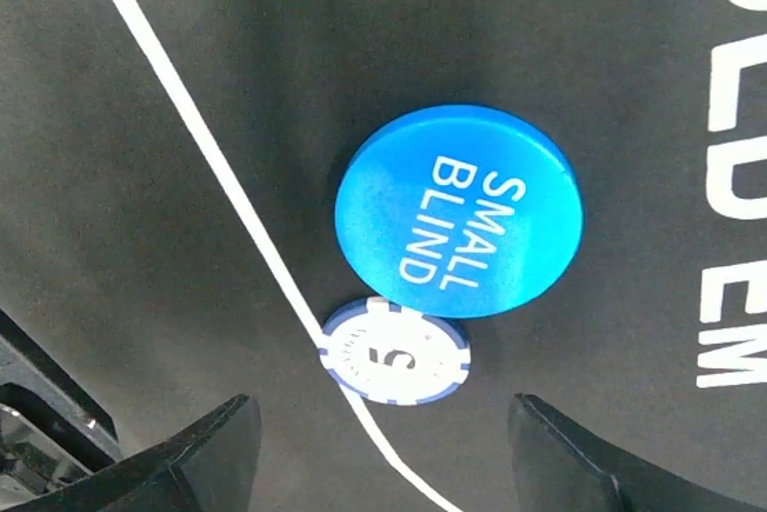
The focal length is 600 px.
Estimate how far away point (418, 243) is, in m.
0.126
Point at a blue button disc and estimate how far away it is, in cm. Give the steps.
Position in the image: (461, 210)
Opposite edges: (335, 211), (584, 211)
Apparent size = 584 - 335 = 249 px
Real size: about 4.9 cm
Depth = focal length * real size / apparent size = 600 * 4.9 / 249 = 11.8 cm
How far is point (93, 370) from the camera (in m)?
0.183
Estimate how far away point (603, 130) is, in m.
0.109
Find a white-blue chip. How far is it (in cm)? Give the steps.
Position in the image: (396, 353)
Opposite edges: (323, 331), (466, 379)
Apparent size = sqrt((466 - 323)^2 + (379 - 331)^2) = 151 px
Real size: about 4.1 cm
Depth = focal length * real size / apparent size = 600 * 4.1 / 151 = 16.3 cm
